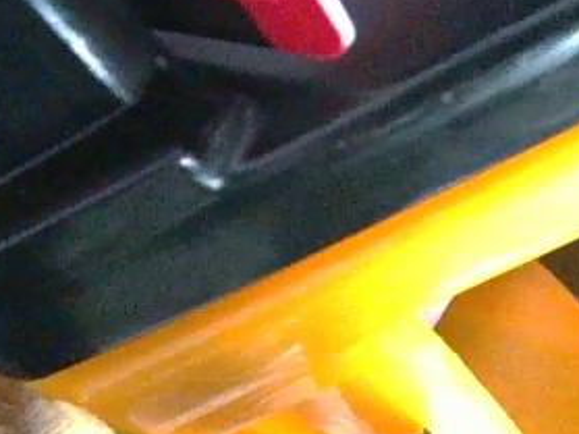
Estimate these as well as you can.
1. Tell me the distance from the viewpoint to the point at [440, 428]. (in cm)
9.3
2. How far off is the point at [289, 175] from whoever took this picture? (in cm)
5.2
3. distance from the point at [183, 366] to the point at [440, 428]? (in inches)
1.5
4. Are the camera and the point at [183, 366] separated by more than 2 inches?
Yes.
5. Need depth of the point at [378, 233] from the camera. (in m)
0.062
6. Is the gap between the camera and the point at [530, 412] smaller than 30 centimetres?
Yes.
